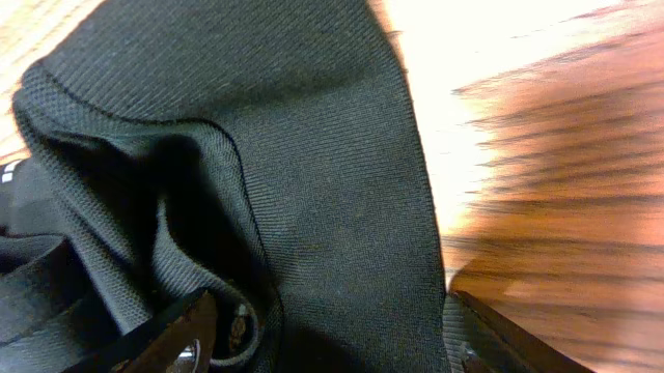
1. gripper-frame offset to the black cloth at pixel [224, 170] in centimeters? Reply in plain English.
Move 3.2cm left, 3.2cm up and 2.5cm forward.
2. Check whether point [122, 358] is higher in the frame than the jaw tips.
No.
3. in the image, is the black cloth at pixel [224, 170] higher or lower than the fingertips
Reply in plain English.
In the image, the black cloth at pixel [224, 170] appears higher than the fingertips.
